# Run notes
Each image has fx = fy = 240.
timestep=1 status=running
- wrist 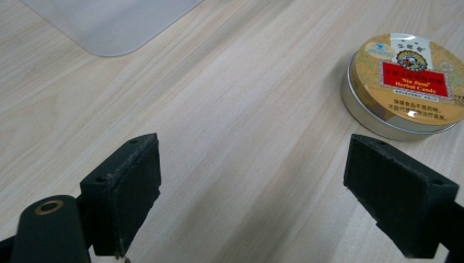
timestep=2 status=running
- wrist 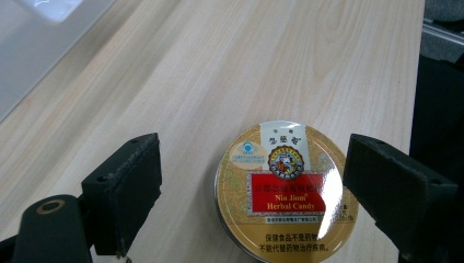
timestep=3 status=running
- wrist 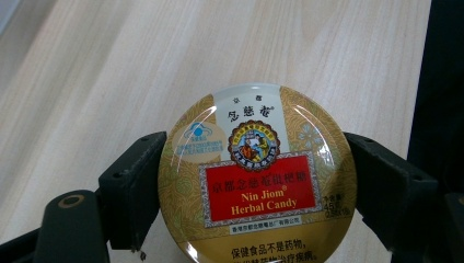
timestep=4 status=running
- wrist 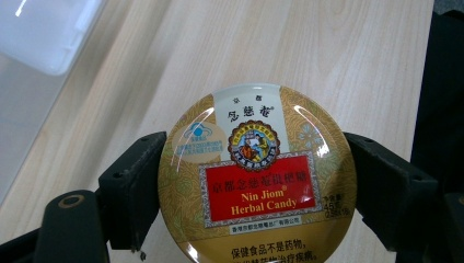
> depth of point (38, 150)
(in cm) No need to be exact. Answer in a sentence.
Along the camera's viewing axis, point (38, 150) is 15 centimeters out.
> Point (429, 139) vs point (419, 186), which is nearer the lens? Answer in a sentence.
Of point (419, 186) and point (429, 139), the one nearer the lens is point (419, 186).
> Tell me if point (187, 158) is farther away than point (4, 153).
nope
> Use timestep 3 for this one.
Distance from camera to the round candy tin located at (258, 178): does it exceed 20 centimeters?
nope
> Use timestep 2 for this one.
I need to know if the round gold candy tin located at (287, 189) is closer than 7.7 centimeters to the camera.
nope
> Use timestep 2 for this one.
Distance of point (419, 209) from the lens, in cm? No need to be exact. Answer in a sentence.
The distance from the camera to point (419, 209) is 6 centimeters.
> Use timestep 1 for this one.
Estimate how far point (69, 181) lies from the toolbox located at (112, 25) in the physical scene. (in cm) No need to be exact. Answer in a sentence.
A string stretched from the toolbox located at (112, 25) to point (69, 181) would measure 13 centimeters.
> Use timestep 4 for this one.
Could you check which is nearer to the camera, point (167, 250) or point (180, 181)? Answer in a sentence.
Of point (167, 250) and point (180, 181), the camera is closer to point (180, 181).
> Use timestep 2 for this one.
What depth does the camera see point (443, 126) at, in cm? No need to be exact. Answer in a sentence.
The camera sees point (443, 126) at a depth of 24 centimeters.
